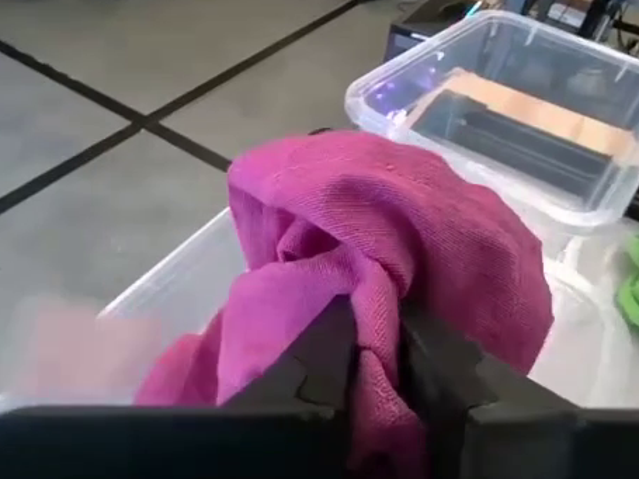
Prompt: Identify the one closer to the camera: the point at (490, 45) or the magenta towel at (375, 350). Reply in plain English.
Response: Between the point at (490, 45) and the magenta towel at (375, 350), the one closer to the camera is the magenta towel at (375, 350).

Prompt: how far away is the point at (412, 156) from the camera in this shot
Reply in plain English.
Response: The z-distance from the camera to the point at (412, 156) is 114 mm.

Prompt: For this image, determine the depth of the point at (444, 65). Reply in plain English.
Response: The distance between the lens and the point at (444, 65) is 372 mm.

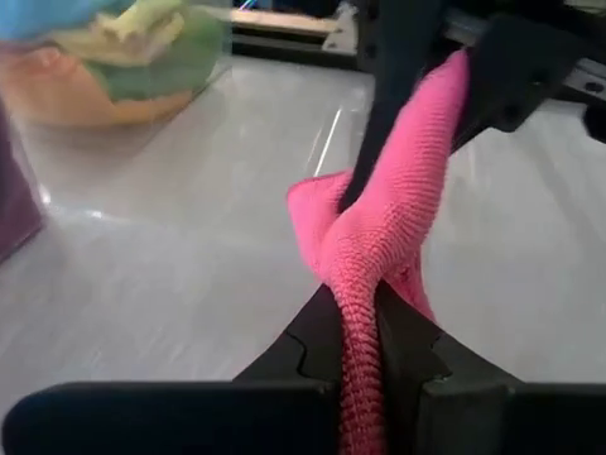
Prompt: Identify the one closer to the camera: the pink towel at (383, 273) or the point at (25, 274). Reply in plain English.
Response: Between the pink towel at (383, 273) and the point at (25, 274), the one closer to the camera is the pink towel at (383, 273).

Prompt: how far away is the point at (107, 322) from the camera in this shot
Reply in plain English.
Response: The z-distance from the camera to the point at (107, 322) is 235 mm.

Prompt: For this image, determine the depth of the point at (133, 330). Reply in plain English.
Response: The distance between the lens and the point at (133, 330) is 231 mm.

